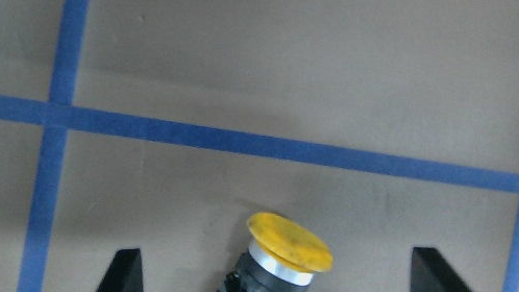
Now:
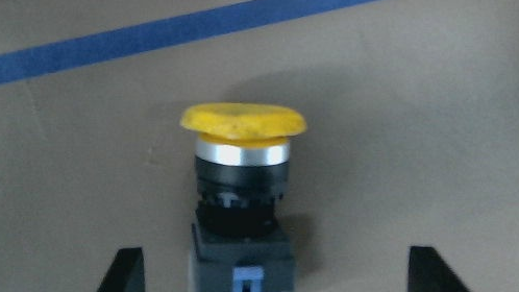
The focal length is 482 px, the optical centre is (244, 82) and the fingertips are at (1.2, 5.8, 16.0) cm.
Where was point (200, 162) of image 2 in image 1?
[251, 260]
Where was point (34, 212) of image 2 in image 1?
[110, 237]
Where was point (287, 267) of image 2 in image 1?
out of view
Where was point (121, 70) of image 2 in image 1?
[213, 159]
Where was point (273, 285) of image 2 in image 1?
out of view
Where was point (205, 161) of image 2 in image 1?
[254, 260]
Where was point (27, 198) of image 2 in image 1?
[109, 225]
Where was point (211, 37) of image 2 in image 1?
[284, 159]
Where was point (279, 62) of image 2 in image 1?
[323, 196]
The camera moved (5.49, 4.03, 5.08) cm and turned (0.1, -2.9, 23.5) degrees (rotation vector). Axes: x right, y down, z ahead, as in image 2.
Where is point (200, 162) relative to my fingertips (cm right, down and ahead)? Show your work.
In image 1: (251, 260)
Lens distortion: small
Without the rotation = (251, 260) rotated by (-0.1, 2.9, -23.5) degrees = (346, 239)
Parallax in x = 346 − 200 = 146 px
Pixels from centre = 346 − 244 = 102 px
Depth = (focal length × move right − pixels from centre × move ahead) ÷ parallax = (482 × 5.49 − 102 × 5.08) ÷ 146 = (2646.18 − 518.16) ÷ 146 = 2128.02 ÷ 146 = 14.6 cm
Right of the camera = (x − centre x) × depth ÷ focal length = (200 − 244) × 14.6 ÷ 482 = -1.3 cm
Down from the camera = (y − centre y) × depth ÷ focal length = (162 − 82) × 14.6 ÷ 482 = 2.4 cm
Offset = (right, down, depth) − fingertips = (-1.3, 2.4, 14.6) − (1.2, 5.8, 16.0) = (-2.5, -3.4, -1.4) cm
Between the fingers? no
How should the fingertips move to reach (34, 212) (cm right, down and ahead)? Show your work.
In image 1: (110, 237)
Lens distortion: small
Without the rotation = (110, 237) rotated by (-0.1, 2.9, -23.5) degrees = (207, 272)
Parallax in x = 207 − 34 = 173 px
Pixels from centre = 207 − 244 = -37 px
Depth = (focal length × move right − pixels from centre × move ahead) ÷ parallax = (482 × 5.49 − (-37) × 5.08) ÷ 173 = (2646.18 − (-187.96)) ÷ 173 = 2834.14 ÷ 173 = 16.4 cm
Right of the camera = (x − centre x) × depth ÷ focal length = (34 − 244) × 16.4 ÷ 482 = -7.1 cm
Down from the camera = (y − centre y) × depth ÷ focal length = (212 − 82) × 16.4 ÷ 482 = 4.4 cm
Offset = (right, down, depth) − fingertips = (-7.1, 4.4, 16.4) − (1.2, 5.8, 16.0) = (-8.3, -1.4, 0.4) cm
Between the fingers? no
